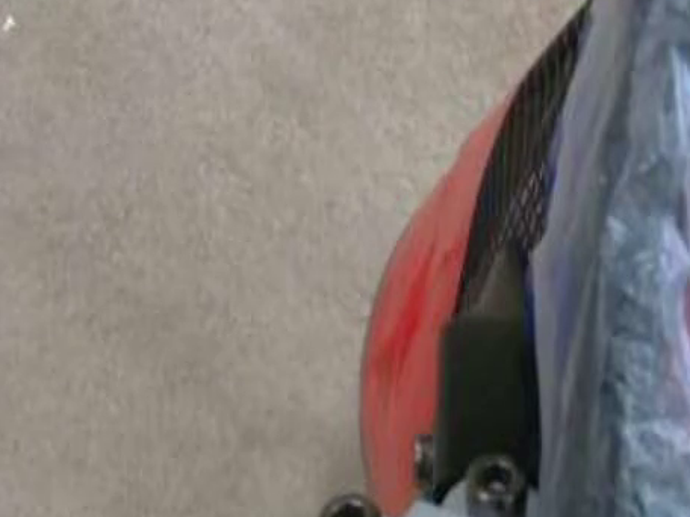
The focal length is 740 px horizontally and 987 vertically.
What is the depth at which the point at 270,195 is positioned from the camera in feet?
1.445

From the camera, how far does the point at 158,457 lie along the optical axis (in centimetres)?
39.5

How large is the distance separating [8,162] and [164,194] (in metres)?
0.075

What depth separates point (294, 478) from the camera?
0.408 m

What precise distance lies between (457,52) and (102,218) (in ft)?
0.767

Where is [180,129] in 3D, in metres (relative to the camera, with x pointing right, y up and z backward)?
(-0.089, 0.054, -0.436)

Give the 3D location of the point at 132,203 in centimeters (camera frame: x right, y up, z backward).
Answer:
(-11.1, 2.2, -42.1)

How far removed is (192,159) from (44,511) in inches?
6.14

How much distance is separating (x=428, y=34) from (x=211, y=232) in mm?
175

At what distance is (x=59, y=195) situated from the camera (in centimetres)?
41.3

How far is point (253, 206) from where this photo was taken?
43.6 cm

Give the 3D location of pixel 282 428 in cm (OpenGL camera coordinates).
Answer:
(-3.2, -7.0, -41.2)

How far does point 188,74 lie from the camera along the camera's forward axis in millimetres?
444

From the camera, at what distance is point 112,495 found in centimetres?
38.6

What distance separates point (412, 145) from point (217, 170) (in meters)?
0.120

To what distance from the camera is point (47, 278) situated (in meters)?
0.402

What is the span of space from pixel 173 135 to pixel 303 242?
0.274ft

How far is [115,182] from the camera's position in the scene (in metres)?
0.421
